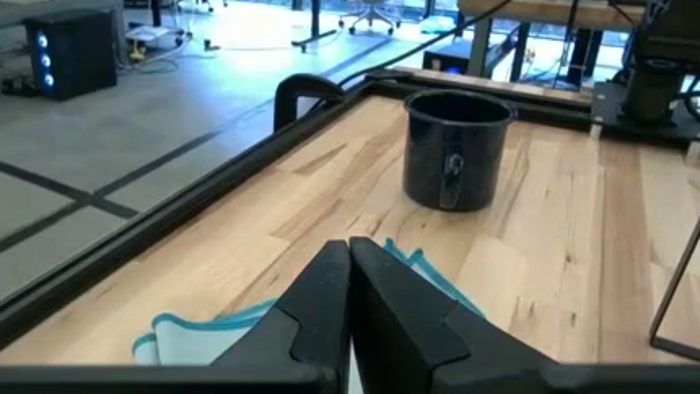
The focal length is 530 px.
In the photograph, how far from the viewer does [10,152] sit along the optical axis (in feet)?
7.85

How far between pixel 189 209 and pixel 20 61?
3585 mm

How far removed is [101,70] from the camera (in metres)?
3.19

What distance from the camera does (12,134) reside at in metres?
2.58

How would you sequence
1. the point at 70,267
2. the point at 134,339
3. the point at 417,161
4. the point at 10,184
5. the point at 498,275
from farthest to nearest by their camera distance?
1. the point at 10,184
2. the point at 417,161
3. the point at 498,275
4. the point at 70,267
5. the point at 134,339

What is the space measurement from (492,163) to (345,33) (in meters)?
4.47

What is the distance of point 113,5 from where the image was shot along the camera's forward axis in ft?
10.75

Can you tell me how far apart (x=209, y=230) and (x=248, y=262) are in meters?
0.06

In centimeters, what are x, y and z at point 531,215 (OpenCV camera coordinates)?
(16.9, 1.7, 51.7)

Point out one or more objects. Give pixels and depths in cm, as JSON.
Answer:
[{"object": "black mug", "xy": [455, 150], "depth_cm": 48.0}]

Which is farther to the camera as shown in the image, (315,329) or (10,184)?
(10,184)

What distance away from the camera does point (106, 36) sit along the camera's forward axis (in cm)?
314.0

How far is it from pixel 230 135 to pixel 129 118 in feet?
2.14

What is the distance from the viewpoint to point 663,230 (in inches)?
20.06

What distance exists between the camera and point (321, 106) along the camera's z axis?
0.72 meters

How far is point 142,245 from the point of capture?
417 millimetres

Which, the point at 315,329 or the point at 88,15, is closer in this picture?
the point at 315,329

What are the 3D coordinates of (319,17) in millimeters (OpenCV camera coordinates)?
(-285, -1655, 4756)
